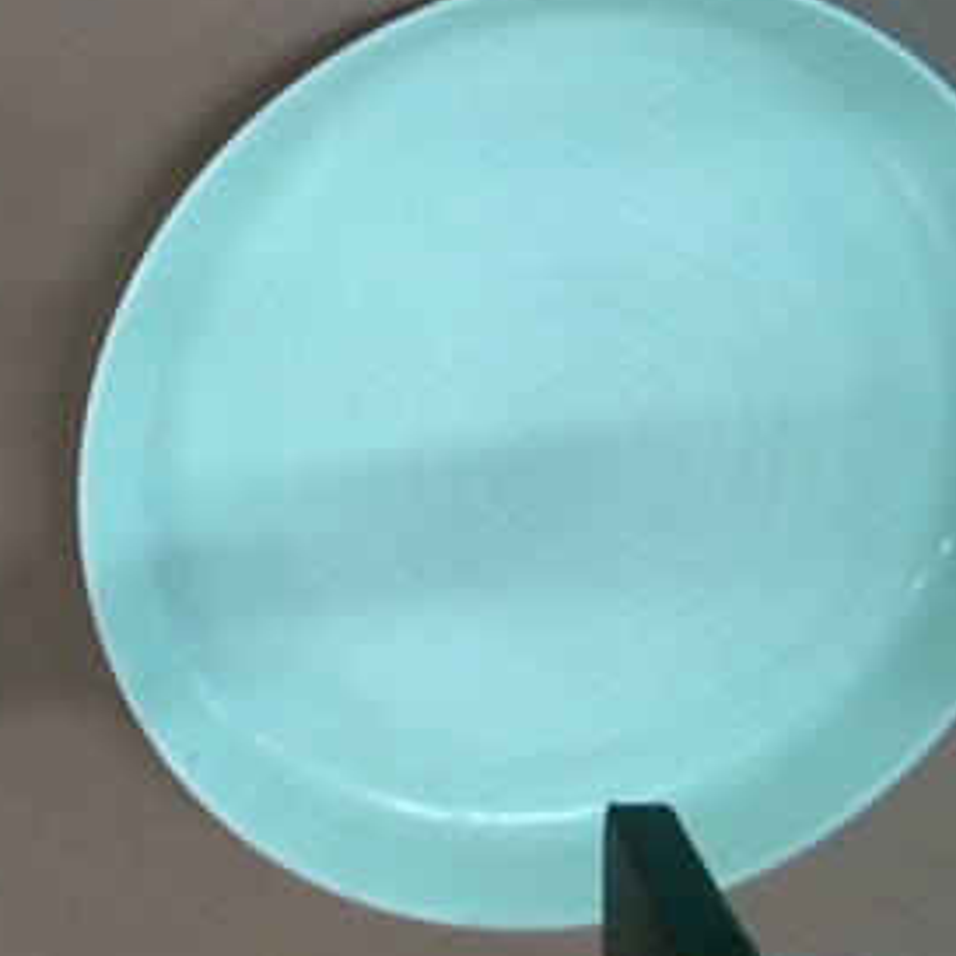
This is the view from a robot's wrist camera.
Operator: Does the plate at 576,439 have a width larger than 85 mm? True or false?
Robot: True
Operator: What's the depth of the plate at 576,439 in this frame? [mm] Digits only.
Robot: 258
